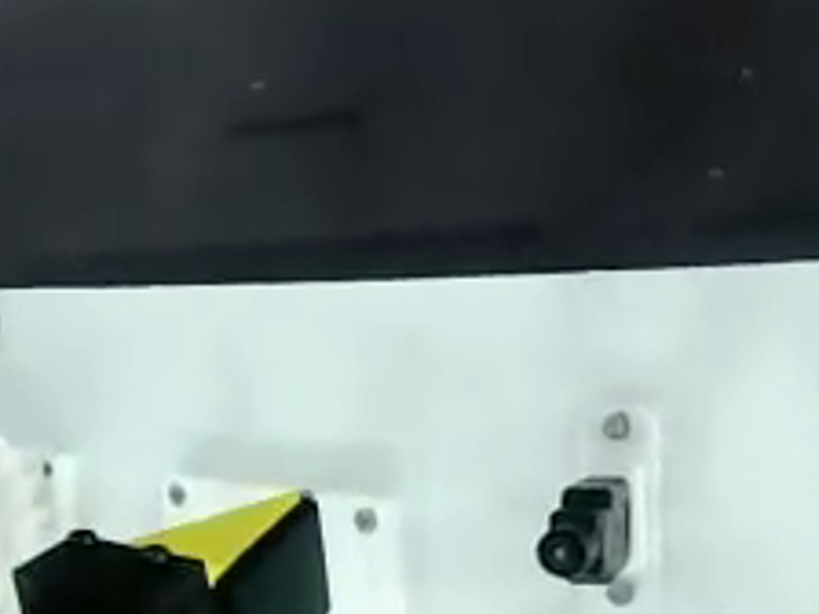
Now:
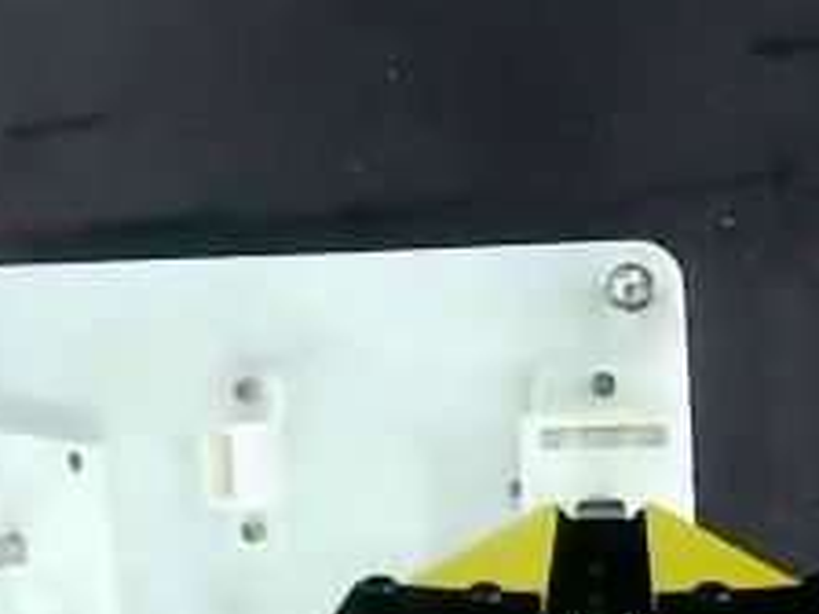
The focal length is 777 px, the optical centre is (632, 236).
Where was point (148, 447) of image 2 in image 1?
[463, 499]
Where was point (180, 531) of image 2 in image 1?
[504, 594]
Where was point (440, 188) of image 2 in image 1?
[818, 195]
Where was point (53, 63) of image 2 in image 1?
[288, 54]
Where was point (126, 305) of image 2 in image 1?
[429, 331]
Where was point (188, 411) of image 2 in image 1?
[525, 452]
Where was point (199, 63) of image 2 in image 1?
[497, 54]
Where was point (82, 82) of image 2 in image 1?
[333, 74]
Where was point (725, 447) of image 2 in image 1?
out of view
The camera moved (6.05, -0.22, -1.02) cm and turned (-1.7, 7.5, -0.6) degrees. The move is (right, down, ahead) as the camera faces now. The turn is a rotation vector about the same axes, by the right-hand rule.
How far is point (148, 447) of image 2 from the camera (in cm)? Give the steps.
In image 1: (463, 499)
Lens distortion: too large to triangulate
Estimated depth ≈ 15.0 cm
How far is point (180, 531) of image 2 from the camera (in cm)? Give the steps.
In image 1: (504, 594)
Lens distortion: too large to triangulate
Estimated depth ≈ 14.7 cm
